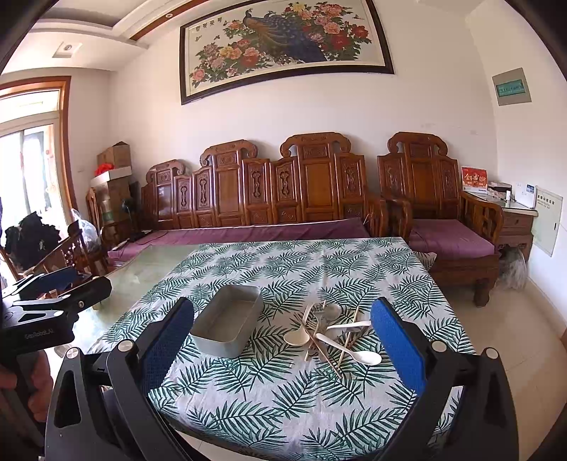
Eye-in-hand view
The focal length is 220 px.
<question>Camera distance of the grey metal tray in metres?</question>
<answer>Approximately 0.511m</answer>
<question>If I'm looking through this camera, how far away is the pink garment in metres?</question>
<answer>I can't answer that: there isn't a pink garment in the photo.</answer>
